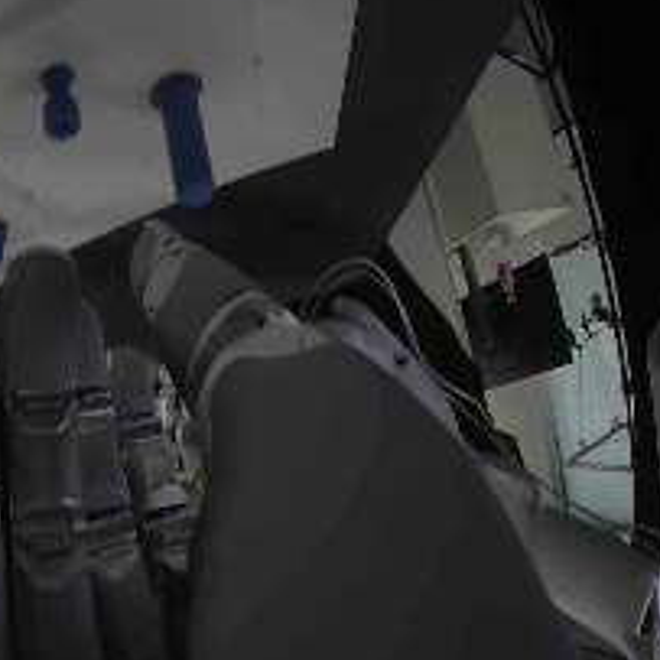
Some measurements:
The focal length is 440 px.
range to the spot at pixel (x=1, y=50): 10.8 centimetres
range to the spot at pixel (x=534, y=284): 162.0 centimetres
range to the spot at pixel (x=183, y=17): 13.7 centimetres
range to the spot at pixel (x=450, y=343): 161.8 centimetres
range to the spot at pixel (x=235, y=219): 32.9 centimetres
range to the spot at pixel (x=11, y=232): 19.7 centimetres
